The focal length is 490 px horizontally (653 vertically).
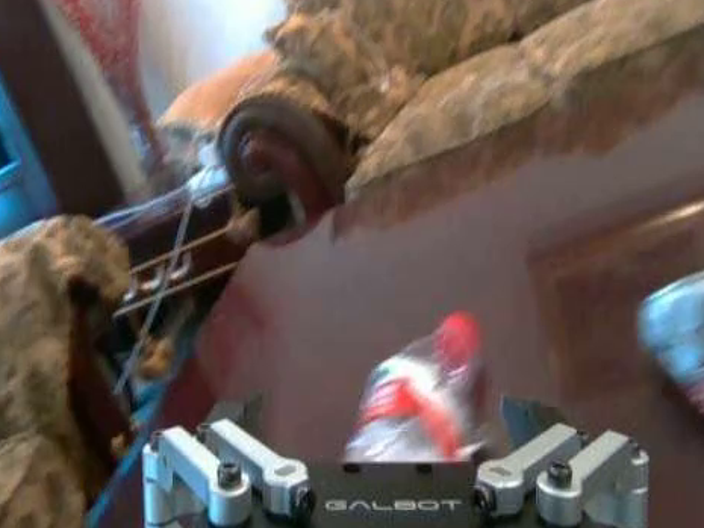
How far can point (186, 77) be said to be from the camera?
85.35 inches

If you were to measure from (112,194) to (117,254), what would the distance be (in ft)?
4.700

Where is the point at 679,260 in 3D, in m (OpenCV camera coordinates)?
(0.249, -0.002, 0.373)

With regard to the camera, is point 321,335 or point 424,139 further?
point 424,139

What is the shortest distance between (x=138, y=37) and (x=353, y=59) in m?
1.268

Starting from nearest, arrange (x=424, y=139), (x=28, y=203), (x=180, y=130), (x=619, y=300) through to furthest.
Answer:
(x=619, y=300)
(x=424, y=139)
(x=180, y=130)
(x=28, y=203)

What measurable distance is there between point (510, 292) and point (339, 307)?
0.654 ft

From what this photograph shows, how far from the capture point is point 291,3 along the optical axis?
5.608ft

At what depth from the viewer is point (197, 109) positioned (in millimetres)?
1663

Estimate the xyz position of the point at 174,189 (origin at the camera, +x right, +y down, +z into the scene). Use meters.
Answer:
(-0.586, -0.186, 1.622)

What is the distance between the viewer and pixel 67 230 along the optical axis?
0.985m

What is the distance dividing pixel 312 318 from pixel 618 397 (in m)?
0.341

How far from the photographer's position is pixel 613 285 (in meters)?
0.383

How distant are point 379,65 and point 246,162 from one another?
454mm

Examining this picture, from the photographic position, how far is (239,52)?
2091 mm

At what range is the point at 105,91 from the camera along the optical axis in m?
2.272

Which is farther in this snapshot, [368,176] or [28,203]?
[28,203]

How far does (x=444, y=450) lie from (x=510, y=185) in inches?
16.16

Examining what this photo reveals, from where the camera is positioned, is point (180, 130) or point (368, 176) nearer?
point (368, 176)

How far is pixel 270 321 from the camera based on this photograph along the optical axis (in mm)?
615

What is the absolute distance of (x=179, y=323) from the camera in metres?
1.577

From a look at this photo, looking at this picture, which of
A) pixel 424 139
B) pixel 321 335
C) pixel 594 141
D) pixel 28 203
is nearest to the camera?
pixel 321 335

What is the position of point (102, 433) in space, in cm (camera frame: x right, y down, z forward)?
(-49.3, 25.0, 97.4)
